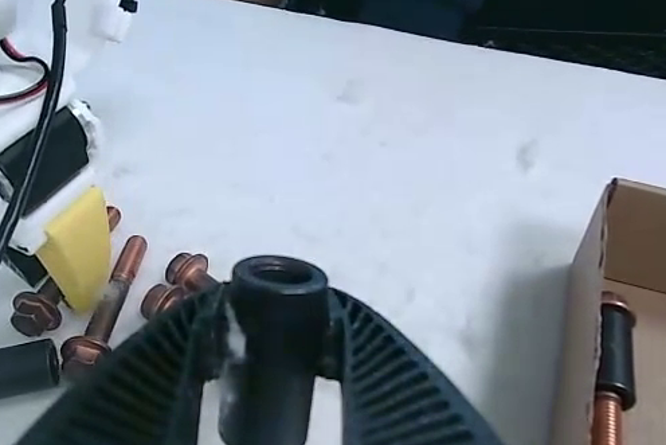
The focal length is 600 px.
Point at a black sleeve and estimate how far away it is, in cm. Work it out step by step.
Pixel: (273, 356)
Edges: (227, 354), (324, 361)
Span in the image = sqrt((324 - 227)**2 + (361 - 354)**2) = 97 px
Actual span ~ 2.0 cm
Distance from the camera = focal length * actual span / span in the image = 600 * 2.0 / 97 = 12.4 cm
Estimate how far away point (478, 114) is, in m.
0.365
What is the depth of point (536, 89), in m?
0.388
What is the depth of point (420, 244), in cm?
28.3
